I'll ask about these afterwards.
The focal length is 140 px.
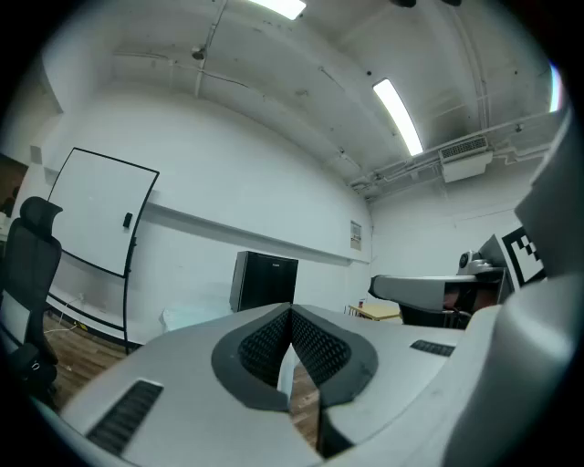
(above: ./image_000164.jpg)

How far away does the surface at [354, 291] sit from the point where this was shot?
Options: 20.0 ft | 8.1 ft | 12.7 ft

8.1 ft

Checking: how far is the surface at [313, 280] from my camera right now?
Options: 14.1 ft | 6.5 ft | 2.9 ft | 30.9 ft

6.5 ft

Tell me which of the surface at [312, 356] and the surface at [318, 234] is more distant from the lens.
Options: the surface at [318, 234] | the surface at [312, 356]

the surface at [318, 234]

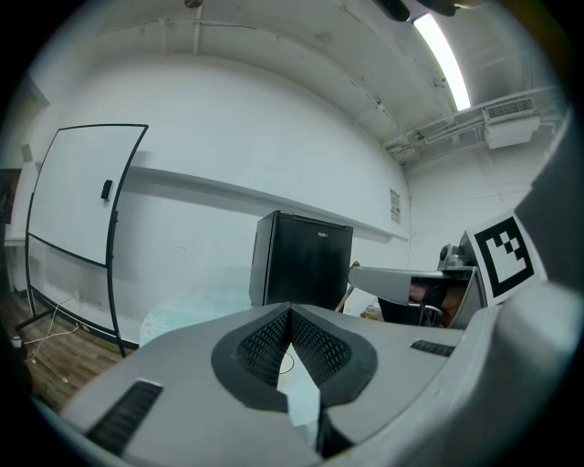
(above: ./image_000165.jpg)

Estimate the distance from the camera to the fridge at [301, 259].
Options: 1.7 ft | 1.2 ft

1.7 ft

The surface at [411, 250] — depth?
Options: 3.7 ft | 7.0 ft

7.0 ft

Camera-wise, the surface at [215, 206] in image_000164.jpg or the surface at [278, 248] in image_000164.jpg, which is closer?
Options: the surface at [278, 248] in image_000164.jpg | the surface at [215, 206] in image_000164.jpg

the surface at [215, 206] in image_000164.jpg

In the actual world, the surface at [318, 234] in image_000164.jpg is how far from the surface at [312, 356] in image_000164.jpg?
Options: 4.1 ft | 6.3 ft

6.3 ft

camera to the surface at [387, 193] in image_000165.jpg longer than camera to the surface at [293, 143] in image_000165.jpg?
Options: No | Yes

Yes

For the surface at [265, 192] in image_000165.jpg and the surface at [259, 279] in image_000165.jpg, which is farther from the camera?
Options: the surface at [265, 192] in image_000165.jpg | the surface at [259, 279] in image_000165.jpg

the surface at [265, 192] in image_000165.jpg

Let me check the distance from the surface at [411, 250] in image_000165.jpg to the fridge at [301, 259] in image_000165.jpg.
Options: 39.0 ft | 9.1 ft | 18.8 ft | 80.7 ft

9.1 ft

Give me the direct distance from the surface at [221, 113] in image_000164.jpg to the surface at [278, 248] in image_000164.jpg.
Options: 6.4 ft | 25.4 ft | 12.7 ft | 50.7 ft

6.4 ft

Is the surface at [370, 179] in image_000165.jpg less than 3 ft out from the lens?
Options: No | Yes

No

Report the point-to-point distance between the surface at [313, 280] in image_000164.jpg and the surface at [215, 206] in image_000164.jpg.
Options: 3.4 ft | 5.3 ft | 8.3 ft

5.3 ft

